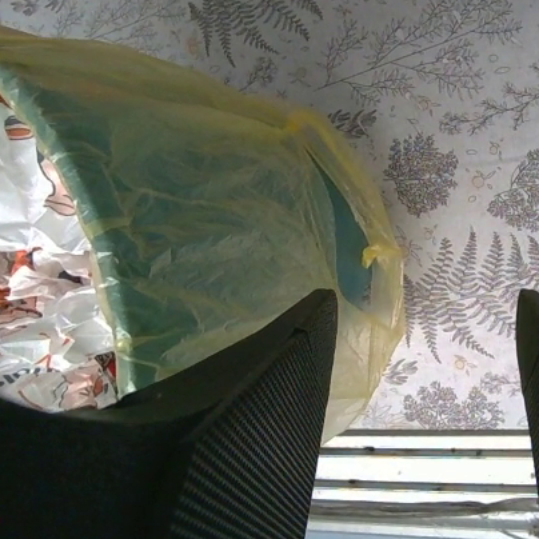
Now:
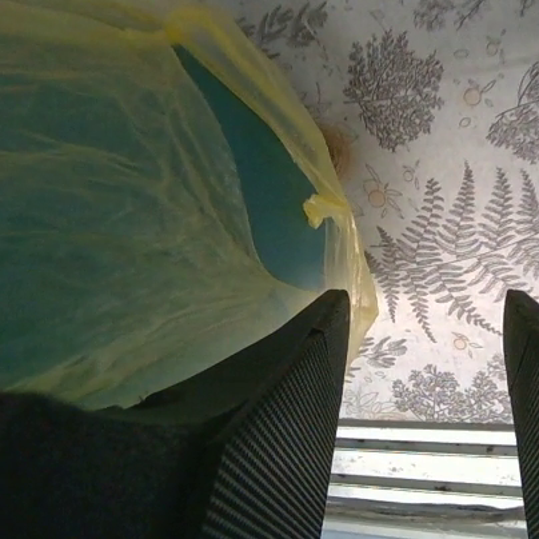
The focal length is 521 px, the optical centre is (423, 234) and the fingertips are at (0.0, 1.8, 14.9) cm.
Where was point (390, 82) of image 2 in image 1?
[419, 167]
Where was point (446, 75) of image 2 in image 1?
[460, 165]
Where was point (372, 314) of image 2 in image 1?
[399, 338]
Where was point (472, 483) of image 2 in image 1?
[464, 483]
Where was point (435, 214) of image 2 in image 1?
[446, 263]
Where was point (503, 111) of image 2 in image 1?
[499, 192]
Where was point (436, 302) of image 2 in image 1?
[443, 331]
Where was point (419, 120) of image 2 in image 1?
[439, 196]
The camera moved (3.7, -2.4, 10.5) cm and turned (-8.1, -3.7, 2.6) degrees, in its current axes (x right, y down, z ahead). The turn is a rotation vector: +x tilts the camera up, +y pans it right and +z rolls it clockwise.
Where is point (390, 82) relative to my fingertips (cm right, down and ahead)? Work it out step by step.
In image 1: (419, 167)
Lens distortion: small
Corrected for the turn = (419, 167) rotated by (8.1, 3.7, -2.6) degrees = (448, 90)
Shift in x = 448 − 390 = 58 px
Pixels from centre = 448 − 423 = 25 px
Depth = (focal length × move right − pixels from centre × move ahead) / shift = (521 × 3.7 − 25 × 10.5) / 58 = (1927.7 − 262.5) / 58 = 1665.2 / 58 = 28.7 cm
Right of the camera = (x − centre x) × depth / focal length = (390 − 423) × 28.7 / 521 = -1.8 cm
Down from the camera = (y − centre y) × depth / focal length = (82 − 234) × 28.7 / 521 = -8.4 cm
Offset = (right, down, depth) − fingertips = (-1.8, -8.4, 28.7) − (0.0, 1.8, 14.9) = (-1.8, -10.2, 13.8) cm
Would the fingertips close on that exact spot? no
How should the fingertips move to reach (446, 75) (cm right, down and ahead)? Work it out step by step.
In image 1: (460, 165)
Lens distortion: small
Corrected for the turn = (460, 165) rotated by (8.1, 3.7, -2.6) degrees = (491, 85)
Shift in x = 491 − 446 = 45 px
Pixels from centre = 491 − 423 = 68 px
Depth = (focal length × move right − pixels from centre × move ahead) / shift = (521 × 3.7 − 68 × 10.5) / 45 = (1927.7 − 714) / 45 = 1213.7 / 45 = 27.0 cm
Right of the camera = (x − centre x) × depth / focal length = (446 − 423) × 27.0 / 521 = 1.2 cm
Down from the camera = (y − centre y) × depth / focal length = (75 − 234) × 27.0 / 521 = -8.2 cm
Offset = (right, down, depth) − fingertips = (1.2, -8.2, 27.0) − (0.0, 1.8, 14.9) = (1.2, -10.0, 12.1) cm
Would the fingertips close on that exact spot? no
